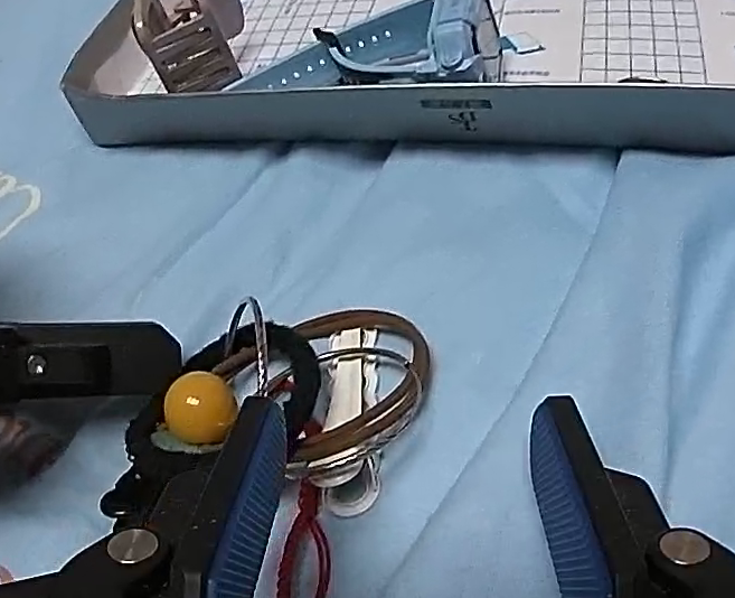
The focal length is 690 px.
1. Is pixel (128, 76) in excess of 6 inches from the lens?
yes
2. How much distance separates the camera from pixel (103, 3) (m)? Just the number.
0.358
